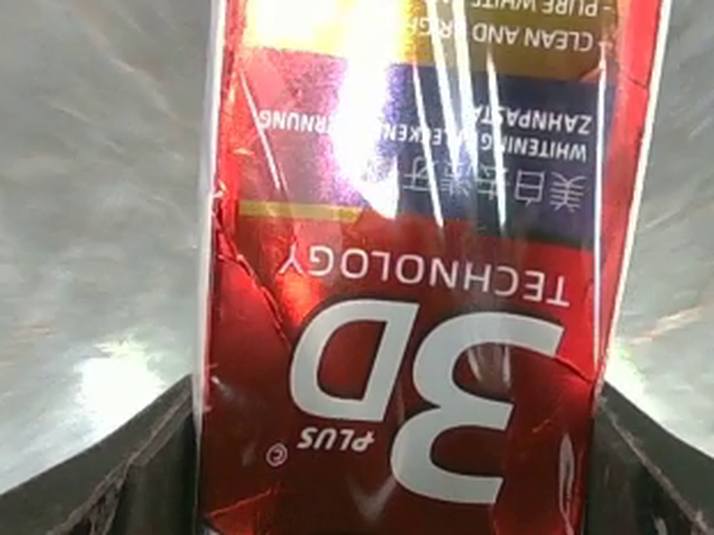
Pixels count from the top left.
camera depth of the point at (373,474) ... 11.5 cm.
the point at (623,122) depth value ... 11.1 cm.
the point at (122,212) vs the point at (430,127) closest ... The point at (430,127).
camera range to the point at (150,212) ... 24.2 cm.
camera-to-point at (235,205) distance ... 11.4 cm.
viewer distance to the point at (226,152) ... 11.3 cm.
